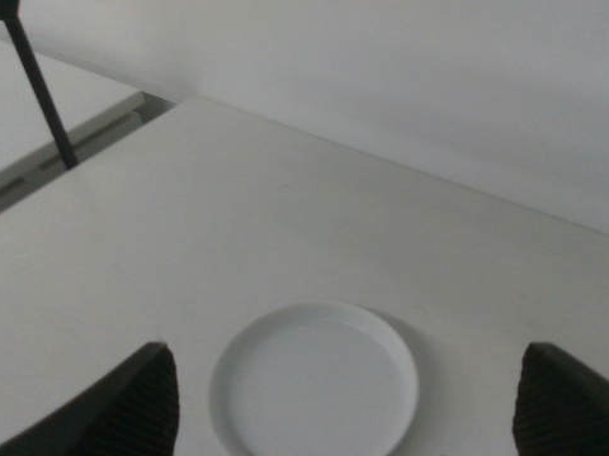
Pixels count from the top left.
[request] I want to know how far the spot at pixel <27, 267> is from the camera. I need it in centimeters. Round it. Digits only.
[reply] 68
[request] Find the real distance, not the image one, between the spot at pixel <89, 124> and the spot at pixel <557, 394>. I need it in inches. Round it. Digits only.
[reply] 38
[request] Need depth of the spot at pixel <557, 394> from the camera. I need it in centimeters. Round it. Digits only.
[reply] 10
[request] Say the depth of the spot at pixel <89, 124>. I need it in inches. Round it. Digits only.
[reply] 37
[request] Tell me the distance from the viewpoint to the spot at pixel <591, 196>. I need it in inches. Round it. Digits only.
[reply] 25
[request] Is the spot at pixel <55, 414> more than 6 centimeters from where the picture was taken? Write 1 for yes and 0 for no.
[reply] 1
